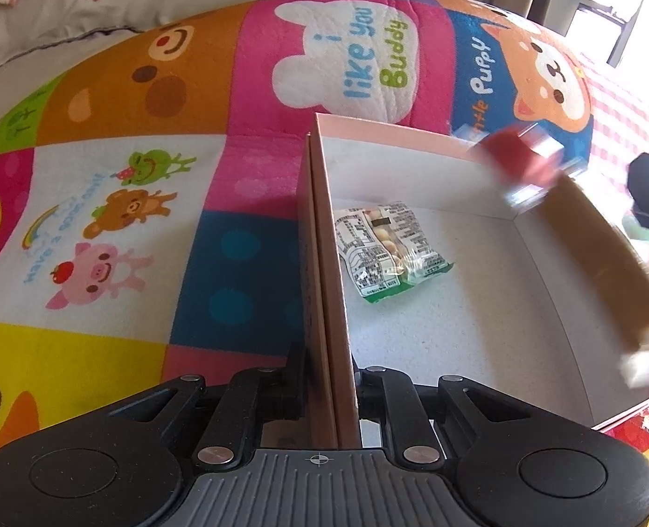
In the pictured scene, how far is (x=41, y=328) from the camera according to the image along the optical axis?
5.87 inches

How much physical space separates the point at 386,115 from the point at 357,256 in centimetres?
15.5

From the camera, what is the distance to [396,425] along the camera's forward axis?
7.0 cm

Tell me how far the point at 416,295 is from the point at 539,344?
0.093m

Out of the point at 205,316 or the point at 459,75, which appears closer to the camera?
the point at 205,316

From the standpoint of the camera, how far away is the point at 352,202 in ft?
0.747

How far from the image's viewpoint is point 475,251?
9.07 inches

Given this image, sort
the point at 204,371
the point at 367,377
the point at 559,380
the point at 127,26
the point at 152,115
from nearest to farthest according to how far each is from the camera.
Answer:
the point at 367,377, the point at 204,371, the point at 559,380, the point at 152,115, the point at 127,26

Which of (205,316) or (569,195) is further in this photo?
(569,195)

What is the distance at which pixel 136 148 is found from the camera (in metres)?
0.257

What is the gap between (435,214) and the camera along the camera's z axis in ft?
0.788

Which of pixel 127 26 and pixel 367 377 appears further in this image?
pixel 127 26

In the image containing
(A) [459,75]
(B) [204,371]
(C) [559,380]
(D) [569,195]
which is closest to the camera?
(B) [204,371]

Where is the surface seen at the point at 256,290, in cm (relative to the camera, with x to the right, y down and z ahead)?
(-3.7, 1.5, 18.9)

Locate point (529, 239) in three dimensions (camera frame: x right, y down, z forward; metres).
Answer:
(0.166, -0.020, 0.248)

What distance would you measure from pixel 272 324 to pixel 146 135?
0.670 feet

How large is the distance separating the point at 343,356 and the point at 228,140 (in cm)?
23.0

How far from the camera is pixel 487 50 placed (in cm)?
27.6

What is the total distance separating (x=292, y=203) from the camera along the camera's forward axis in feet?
0.764

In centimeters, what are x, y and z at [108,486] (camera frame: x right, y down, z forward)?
(-3.8, 3.9, 4.4)

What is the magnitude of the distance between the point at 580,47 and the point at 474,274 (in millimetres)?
436

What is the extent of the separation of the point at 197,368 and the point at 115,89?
0.838ft

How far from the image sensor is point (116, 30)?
654 mm
